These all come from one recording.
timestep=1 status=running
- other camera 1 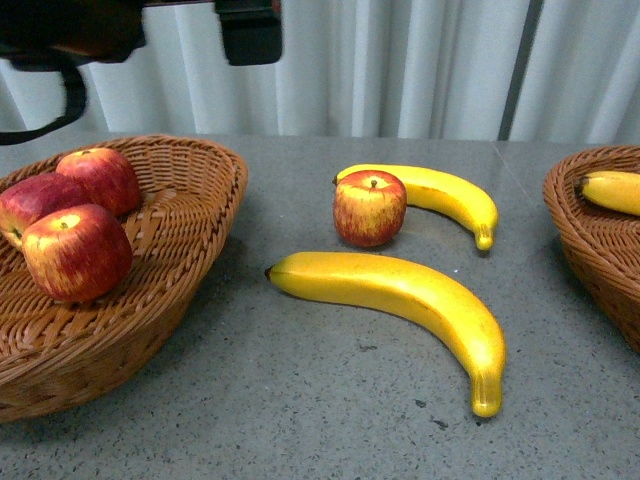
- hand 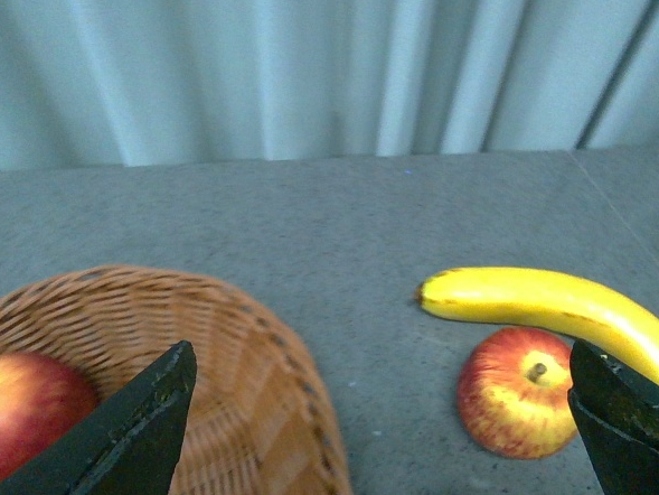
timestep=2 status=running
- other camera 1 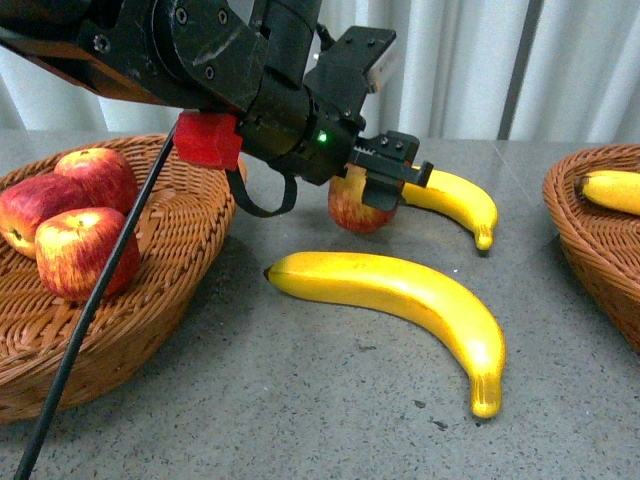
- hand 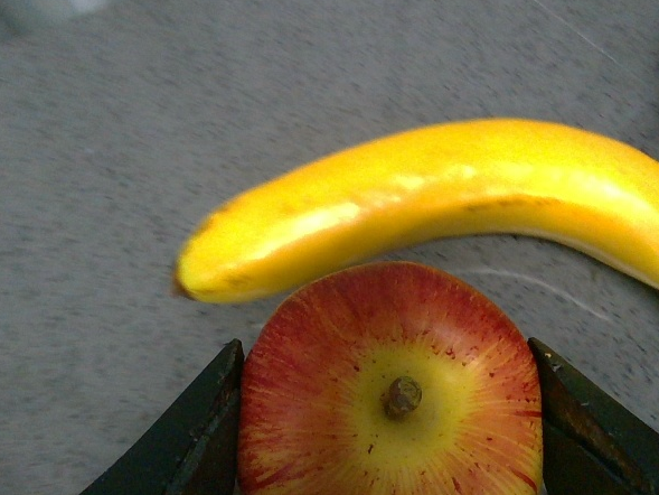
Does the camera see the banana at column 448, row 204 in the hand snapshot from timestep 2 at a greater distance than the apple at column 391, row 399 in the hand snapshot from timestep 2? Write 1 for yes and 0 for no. 1
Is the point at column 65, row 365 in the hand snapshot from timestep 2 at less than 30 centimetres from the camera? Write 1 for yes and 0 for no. 1
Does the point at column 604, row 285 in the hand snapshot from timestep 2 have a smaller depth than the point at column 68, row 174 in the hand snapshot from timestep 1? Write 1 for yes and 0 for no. 1
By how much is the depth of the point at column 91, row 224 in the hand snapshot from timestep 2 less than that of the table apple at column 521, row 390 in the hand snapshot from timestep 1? 4.2 centimetres
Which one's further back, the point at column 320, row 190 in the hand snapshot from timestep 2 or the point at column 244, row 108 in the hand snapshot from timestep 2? the point at column 244, row 108 in the hand snapshot from timestep 2
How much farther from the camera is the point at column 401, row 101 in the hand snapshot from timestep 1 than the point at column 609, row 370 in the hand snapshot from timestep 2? 29.3 centimetres
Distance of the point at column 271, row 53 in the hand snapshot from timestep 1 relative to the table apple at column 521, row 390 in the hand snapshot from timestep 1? around 32.8 centimetres
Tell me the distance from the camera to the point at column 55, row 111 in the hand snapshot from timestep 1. around 44.1 centimetres
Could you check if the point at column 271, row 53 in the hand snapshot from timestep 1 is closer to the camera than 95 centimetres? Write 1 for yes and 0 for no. 1
